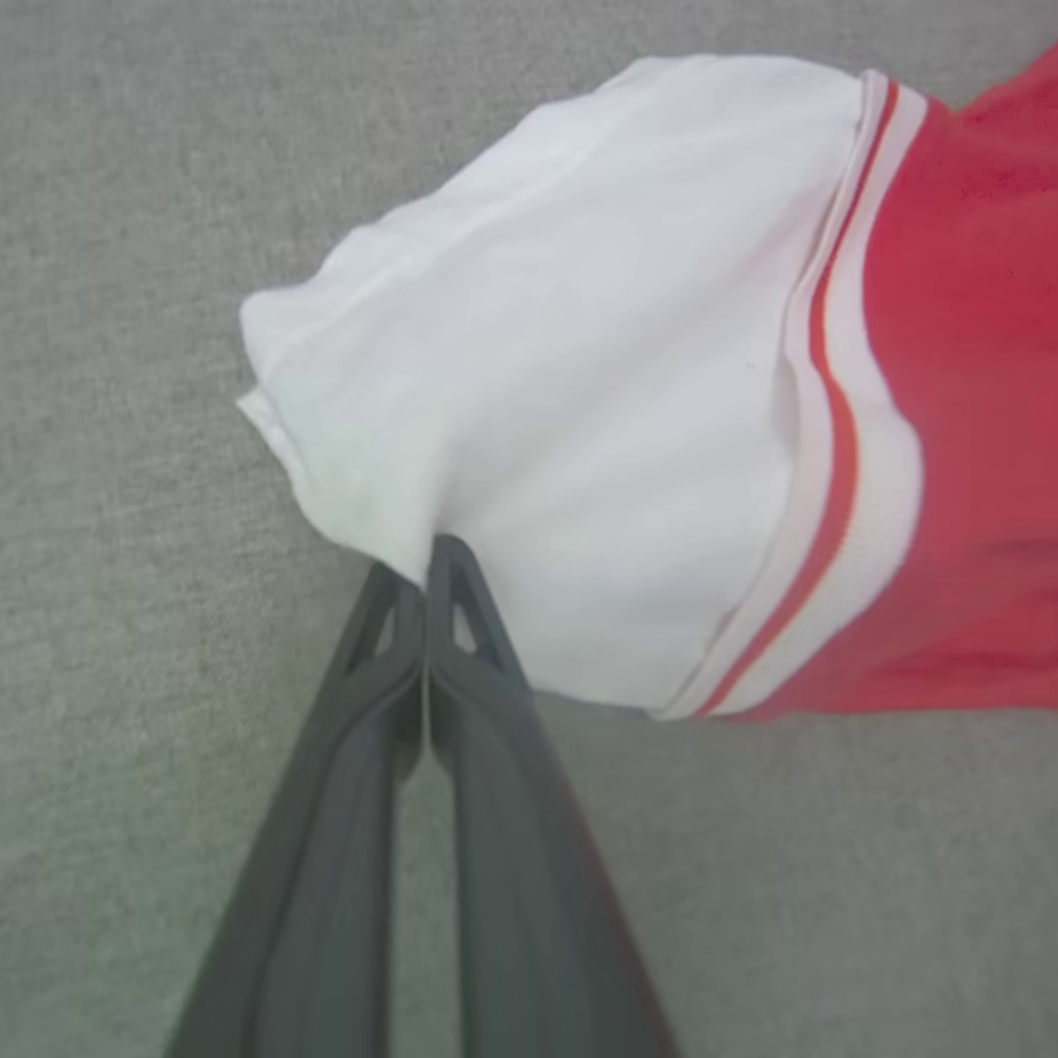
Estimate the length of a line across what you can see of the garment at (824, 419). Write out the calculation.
Physical size ≈ 12.7 cm
Edge pixels: (824, 71), (824, 709)
Size in pixels = 709 - 71 = 638 px
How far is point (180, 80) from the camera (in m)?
0.16
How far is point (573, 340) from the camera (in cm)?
12.0
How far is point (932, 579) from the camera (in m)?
0.12
